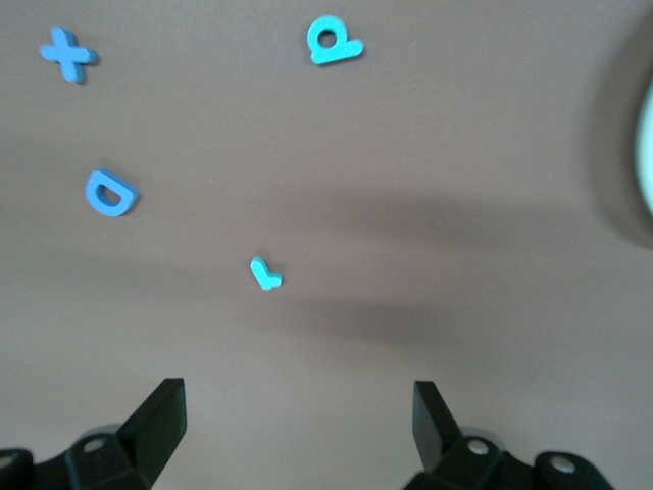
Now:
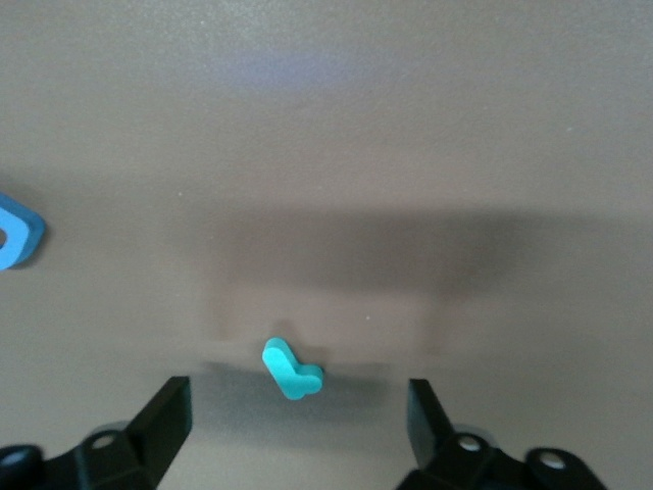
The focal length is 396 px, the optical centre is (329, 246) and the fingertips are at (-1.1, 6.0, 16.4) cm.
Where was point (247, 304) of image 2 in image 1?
[243, 238]
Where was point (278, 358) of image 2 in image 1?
[258, 267]
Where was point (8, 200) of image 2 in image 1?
[121, 180]
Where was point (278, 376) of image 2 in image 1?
[258, 276]
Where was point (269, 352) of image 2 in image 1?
[253, 264]
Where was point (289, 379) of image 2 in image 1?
[263, 278]
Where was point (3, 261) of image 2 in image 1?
[118, 211]
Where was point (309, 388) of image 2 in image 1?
[274, 284]
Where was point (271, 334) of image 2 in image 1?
[255, 255]
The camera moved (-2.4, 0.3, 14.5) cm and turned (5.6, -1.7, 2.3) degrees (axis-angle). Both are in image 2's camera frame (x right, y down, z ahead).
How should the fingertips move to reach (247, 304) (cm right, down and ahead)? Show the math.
Same point in image 1: (243, 238)
Lens distortion: small
Without the rotation = (243, 238) rotated by (-5.6, 1.7, -2.3) degrees = (256, 280)
Shift in y = 280 - 304 = -24 px
Pixels from centre = 280 - 246 = 34 px
Depth = (focal length × move down - pixels from centre × move ahead) / shift = (396 × 0.3 - 34 × 14.5) / (-24) = (118.8 - 493) / (-24) = -374.2 / (-24) = 15.6 cm
Right of the camera = (x - centre x) × depth / focal length = (247 - 329) × 15.6 / 396 = -3.2 cm
Down from the camera = (y - centre y) × depth / focal length = (304 - 246) × 15.6 / 396 = 2.3 cm
Offset = (right, down, depth) - fingertips = (-3.2, 2.3, 15.6) - (-1.1, 6.0, 16.4) = (-2.1, -3.7, -0.8) cm
Is that point where the fingertips would close? no
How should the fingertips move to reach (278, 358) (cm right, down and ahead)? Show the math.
Same point in image 1: (258, 267)
Lens distortion: small
Without the rotation = (258, 267) rotated by (-5.6, 1.7, -2.3) degrees = (271, 309)
Shift in y = 309 - 358 = -49 px
Pixels from centre = 309 - 246 = 63 px
Depth = (focal length × move down - pixels from centre × move ahead) / shift = (396 × 0.3 - 63 × 14.5) / (-49) = (118.8 - 913.5) / (-49) = -794.7 / (-49) = 16.2 cm
Right of the camera = (x - centre x) × depth / focal length = (278 - 329) × 16.2 / 396 = -2.1 cm
Down from the camera = (y - centre y) × depth / focal length = (358 - 246) × 16.2 / 396 = 4.6 cm
Offset = (right, down, depth) - fingertips = (-2.1, 4.6, 16.2) - (-1.1, 6.0, 16.4) = (-1.0, -1.4, -0.2) cm
Is that point where the fingertips would close? maybe
